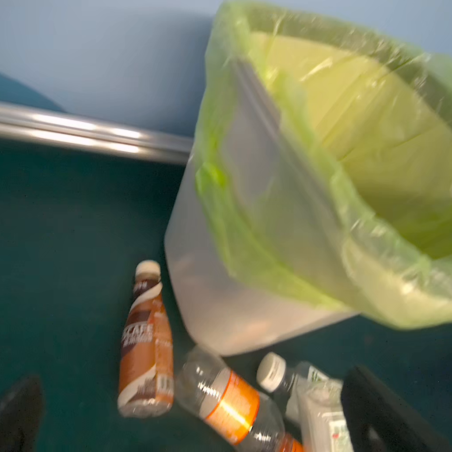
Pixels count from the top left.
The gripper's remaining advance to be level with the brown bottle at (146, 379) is 12.9 cm.
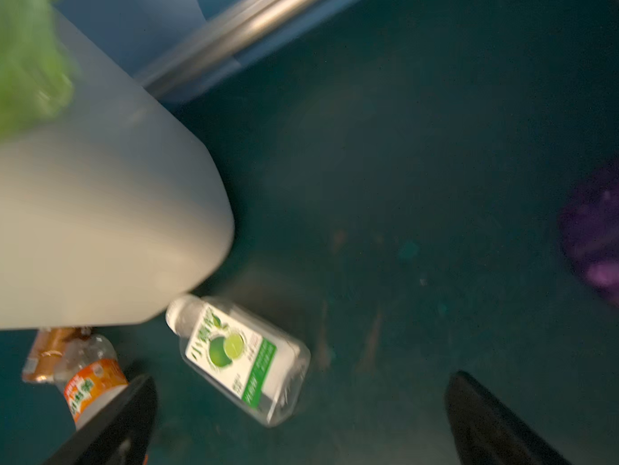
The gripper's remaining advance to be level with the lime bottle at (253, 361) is 12.7 cm.
